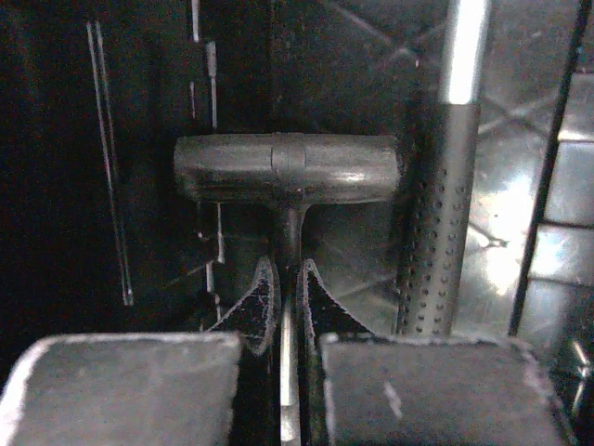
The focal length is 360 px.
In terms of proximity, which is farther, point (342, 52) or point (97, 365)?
point (342, 52)

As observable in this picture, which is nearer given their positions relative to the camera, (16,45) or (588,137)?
(16,45)

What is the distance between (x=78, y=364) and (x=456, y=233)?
11.9 cm

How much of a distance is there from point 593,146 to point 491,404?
0.132 metres

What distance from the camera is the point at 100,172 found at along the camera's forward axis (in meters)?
0.113

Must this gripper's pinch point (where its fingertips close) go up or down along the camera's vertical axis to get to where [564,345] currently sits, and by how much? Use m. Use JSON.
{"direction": "down", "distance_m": 0.030}

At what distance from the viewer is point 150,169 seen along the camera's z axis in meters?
0.134

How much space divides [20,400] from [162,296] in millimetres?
124

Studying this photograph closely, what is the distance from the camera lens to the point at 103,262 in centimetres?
11.8

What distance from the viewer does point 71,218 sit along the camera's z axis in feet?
0.345

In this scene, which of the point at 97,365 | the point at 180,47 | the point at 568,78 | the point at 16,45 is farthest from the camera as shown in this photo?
the point at 180,47

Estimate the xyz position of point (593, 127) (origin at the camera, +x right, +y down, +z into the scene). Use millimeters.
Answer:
(100, -32, 121)

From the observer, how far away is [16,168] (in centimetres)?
8.9

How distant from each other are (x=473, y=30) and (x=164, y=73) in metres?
0.106

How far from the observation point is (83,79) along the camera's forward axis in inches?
4.12

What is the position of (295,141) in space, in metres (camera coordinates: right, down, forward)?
(0.000, -0.027, 0.119)

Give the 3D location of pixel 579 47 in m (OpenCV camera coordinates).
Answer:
(0.092, -0.057, 0.116)

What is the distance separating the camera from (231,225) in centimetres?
17.3

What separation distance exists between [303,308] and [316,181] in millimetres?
42

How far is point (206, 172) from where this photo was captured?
116 mm

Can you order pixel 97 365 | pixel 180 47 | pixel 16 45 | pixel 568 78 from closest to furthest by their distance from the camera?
pixel 97 365 → pixel 16 45 → pixel 568 78 → pixel 180 47

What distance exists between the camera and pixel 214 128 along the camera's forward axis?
0.160m

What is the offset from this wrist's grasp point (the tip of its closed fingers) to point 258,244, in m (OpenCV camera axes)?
(-0.015, -0.008, 0.023)

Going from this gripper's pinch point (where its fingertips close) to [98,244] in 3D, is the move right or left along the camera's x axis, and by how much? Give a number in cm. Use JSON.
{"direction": "left", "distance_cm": 6.1}

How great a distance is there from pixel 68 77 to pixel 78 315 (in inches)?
2.75

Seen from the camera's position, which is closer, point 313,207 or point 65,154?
point 65,154

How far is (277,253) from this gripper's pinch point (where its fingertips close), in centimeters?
2.0
